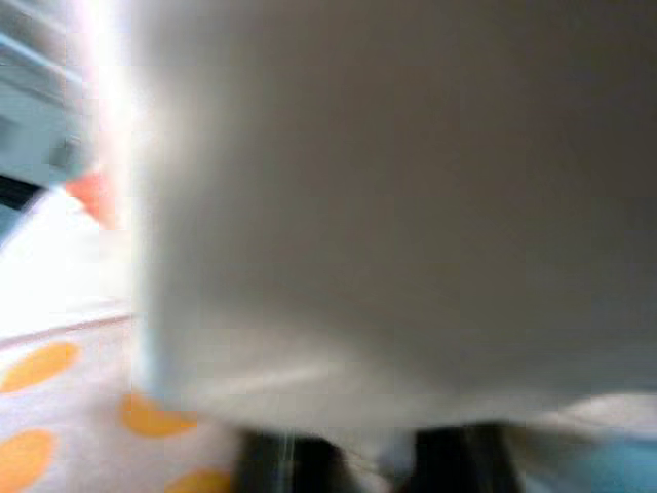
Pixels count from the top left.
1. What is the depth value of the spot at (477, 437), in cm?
The depth is 6.1cm.
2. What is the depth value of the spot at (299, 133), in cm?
The depth is 5.8cm.
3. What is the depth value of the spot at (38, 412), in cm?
The depth is 7.8cm.
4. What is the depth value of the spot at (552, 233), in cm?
The depth is 5.5cm.
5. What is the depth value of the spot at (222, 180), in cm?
The depth is 6.1cm.
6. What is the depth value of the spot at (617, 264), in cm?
The depth is 6.6cm.
